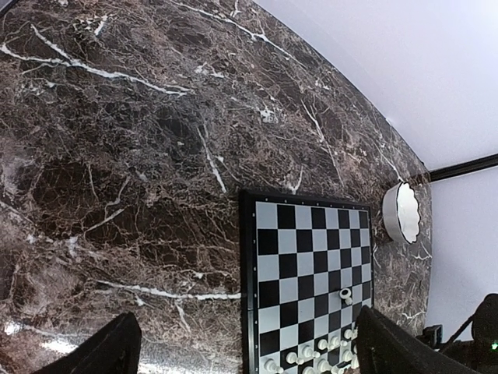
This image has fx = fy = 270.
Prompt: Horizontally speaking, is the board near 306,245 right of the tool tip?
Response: Yes

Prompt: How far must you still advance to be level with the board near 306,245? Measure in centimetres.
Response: Roughly 22.8 cm

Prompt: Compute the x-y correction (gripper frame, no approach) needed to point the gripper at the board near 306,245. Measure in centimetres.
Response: Right: 8.4 cm; down: 12.8 cm

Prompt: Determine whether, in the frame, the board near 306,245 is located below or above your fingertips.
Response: Above

